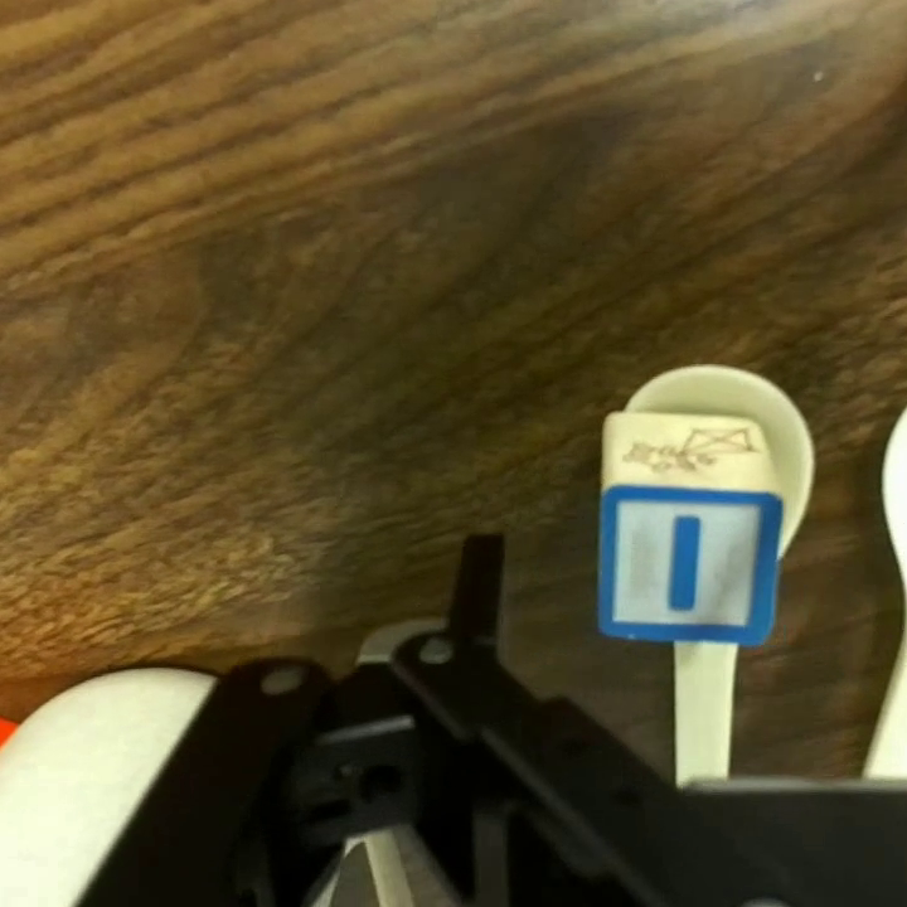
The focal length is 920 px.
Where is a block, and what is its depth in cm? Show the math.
Position in the image: (689, 518)
Edges: (685, 640), (695, 416)
Apparent size = √((695 − 685)² + (640 − 416)²) = 224 px
Actual size ≈ 3.8 cm
Distance from the camera = focal length × actual size / apparent size = 920 × 3.8 / 224 = 15.6 cm
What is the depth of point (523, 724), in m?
0.097
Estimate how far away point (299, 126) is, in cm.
16.3
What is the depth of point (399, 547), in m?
0.194
